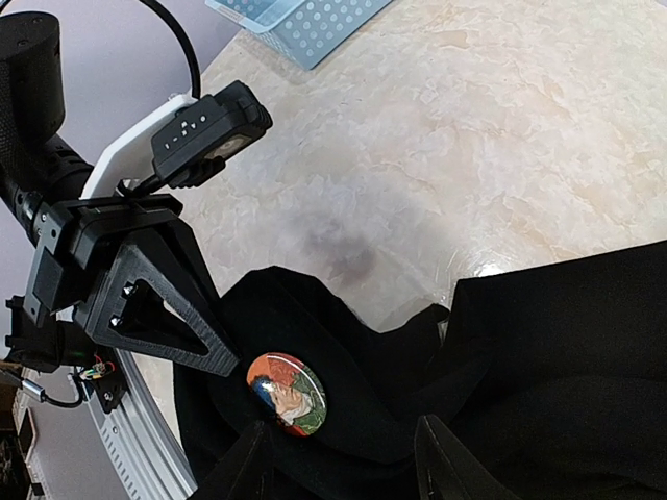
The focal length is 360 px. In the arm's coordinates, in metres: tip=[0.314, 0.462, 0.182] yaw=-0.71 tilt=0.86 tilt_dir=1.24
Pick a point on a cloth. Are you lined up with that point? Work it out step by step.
Cloth: pixel (545, 379)
Spot straight below the gripper: (414, 402)
Gap right in the image ~ 0.079 m
Gap up in the image ~ 0.003 m
Image right, in the arm's axes = (cos(yaw), sin(yaw)) = (cos(-0.71), sin(-0.71)) = (0.758, -0.652)
Image up, in the arm's axes = (-sin(yaw), cos(yaw)) = (0.652, 0.758)
Move = gap right * image right + gap up * image up = 0.079 * (0.758, -0.652) + 0.003 * (0.652, 0.758) = (0.062, -0.049) m
Goal = tip + move = (0.314, 0.462) + (0.062, -0.049) = (0.376, 0.413) m
Length of the move = sqrt(0.062**2 + (-0.049)**2) = 0.079 m
Lined up (within 0.02 m)? 0.079 >= 0.02, so no
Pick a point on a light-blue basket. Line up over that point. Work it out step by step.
Light-blue basket: pixel (304, 30)
Spot straight below the gripper: (414, 402)
Gap right in the image ~ -0.072 m
Gap up in the image ~ 0.339 m
Image right, in the arm's axes = (cos(yaw), sin(yaw)) = (cos(-0.71), sin(-0.71)) = (0.758, -0.652)
Image up, in the arm's axes = (-sin(yaw), cos(yaw)) = (0.652, 0.758)
Move = gap right * image right + gap up * image up = -0.072 * (0.758, -0.652) + 0.339 * (0.652, 0.758) = (0.166, 0.304) m
Goal = tip + move = (0.314, 0.462) + (0.166, 0.304) = (0.480, 0.766) m
Length of the move = sqrt(0.166**2 + 0.304**2) = 0.346 m
Lined up before the move (within 0.02 m)? 0.346 >= 0.02, so no
